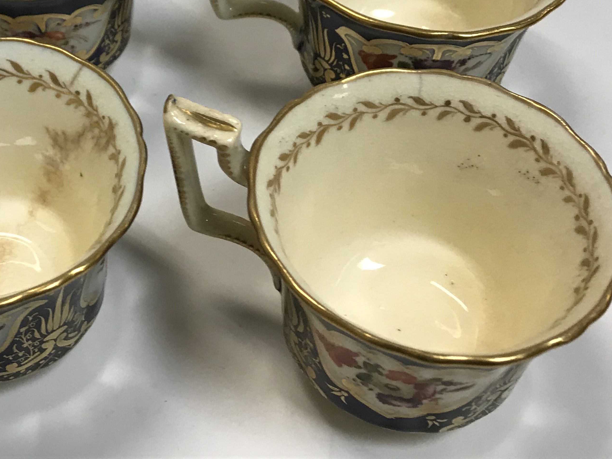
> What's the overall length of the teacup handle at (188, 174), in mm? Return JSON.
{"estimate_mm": 52}
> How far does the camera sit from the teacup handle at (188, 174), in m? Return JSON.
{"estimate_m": 0.303}
